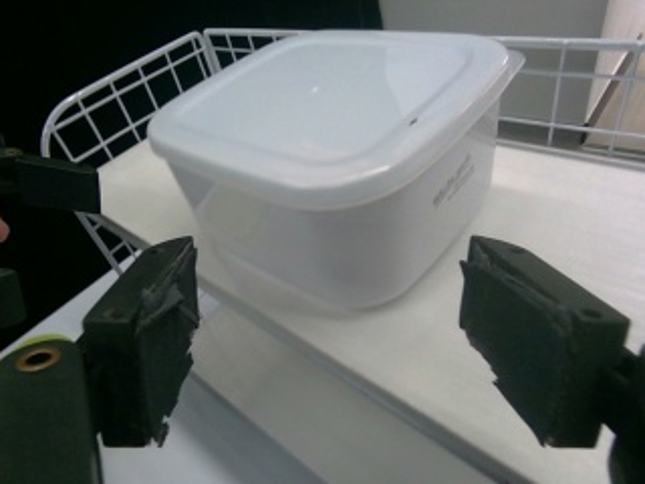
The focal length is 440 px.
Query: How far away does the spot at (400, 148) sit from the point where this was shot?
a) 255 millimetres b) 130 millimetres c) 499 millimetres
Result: b)
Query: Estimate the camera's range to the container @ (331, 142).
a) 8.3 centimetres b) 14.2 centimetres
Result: b)
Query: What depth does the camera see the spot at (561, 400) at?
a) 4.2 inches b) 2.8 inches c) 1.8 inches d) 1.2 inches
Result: b)
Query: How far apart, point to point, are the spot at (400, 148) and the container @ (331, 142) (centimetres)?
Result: 2.4 centimetres
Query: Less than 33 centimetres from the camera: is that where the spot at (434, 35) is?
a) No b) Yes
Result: b)
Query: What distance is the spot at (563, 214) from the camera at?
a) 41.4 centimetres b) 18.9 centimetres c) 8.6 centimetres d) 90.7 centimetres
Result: b)
